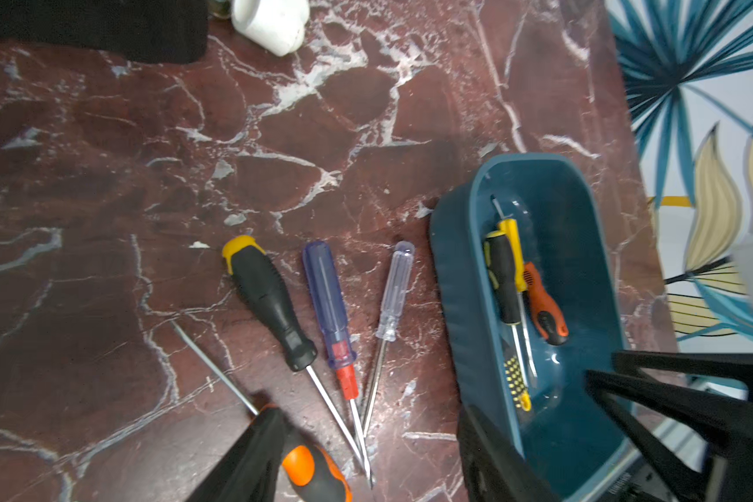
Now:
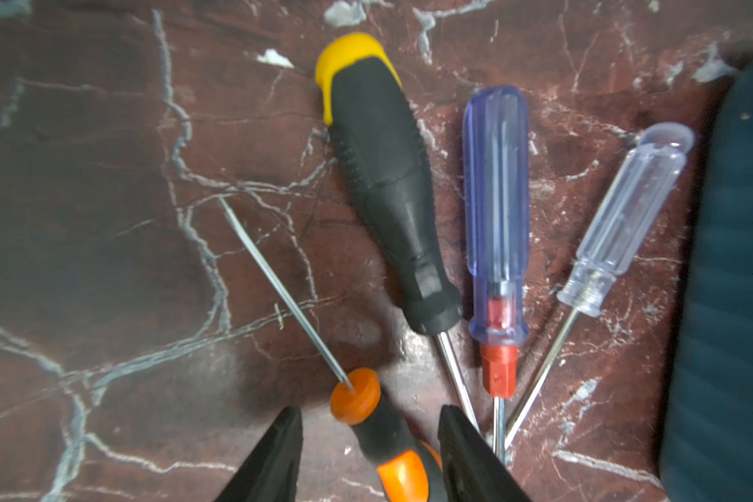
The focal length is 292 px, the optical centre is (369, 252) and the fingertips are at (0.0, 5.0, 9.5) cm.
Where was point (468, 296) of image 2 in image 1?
[325, 346]
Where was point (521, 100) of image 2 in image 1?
[326, 246]
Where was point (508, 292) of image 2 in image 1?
[340, 337]
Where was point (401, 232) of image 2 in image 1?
[276, 318]
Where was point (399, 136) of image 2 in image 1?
[267, 275]
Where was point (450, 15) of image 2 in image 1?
[289, 211]
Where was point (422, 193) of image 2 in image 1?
[283, 297]
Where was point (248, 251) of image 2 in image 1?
[189, 347]
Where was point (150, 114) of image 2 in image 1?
[127, 284]
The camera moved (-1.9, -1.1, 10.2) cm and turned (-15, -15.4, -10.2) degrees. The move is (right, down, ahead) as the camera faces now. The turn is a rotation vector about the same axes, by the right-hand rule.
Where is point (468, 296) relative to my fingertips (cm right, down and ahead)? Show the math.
Same point in image 1: (325, 346)
Lens distortion: small
Corrected for the turn = (325, 346) rotated by (15, 15.4, 10.2) degrees = (396, 264)
Shift in x = 396 - 468 = -72 px
Pixels from centre = 396 - 369 = 27 px
Depth = (focal length * move right - pixels from centre * move ahead) / shift = (292 * (-1.9) - 27 * 10.2) / (-72) = (-554.8 - 275.4) / (-72) = -830.2 / (-72) = 11.5 cm
Right of the camera = (x - centre x) * depth / focal length = (468 - 369) * 11.5 / 292 = 3.9 cm
Down from the camera = (y - centre y) * depth / focal length = (296 - 252) * 11.5 / 292 = 1.7 cm
From the fingertips = (right, down, depth) - fingertips = (3.9, 1.7, 11.5) - (0.0, 5.0, 9.5) = (3.9, -3.3, 2.0) cm
If I closed now, would that point be between the fingertips? no
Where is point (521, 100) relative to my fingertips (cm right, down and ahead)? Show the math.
Same point in image 1: (326, 246)
Lens distortion: small
Corrected for the turn = (326, 246) rotated by (15, 15.4, 10.2) degrees = (414, 167)
Shift in x = 414 - 521 = -107 px
Pixels from centre = 414 - 369 = 45 px
Depth = (focal length * move right - pixels from centre * move ahead) / shift = (292 * (-1.9) - 45 * 10.2) / (-107) = (-554.8 - 459) / (-107) = -1013.8 / (-107) = 9.5 cm
Right of the camera: about 4.9 cm
Down from the camera: about -4.6 cm
From the fingertips = (right, down, depth) - fingertips = (4.9, -4.6, 9.5) - (0.0, 5.0, 9.5) = (4.9, -9.6, 0.0) cm
If I closed now, would that point be between the fingertips? no
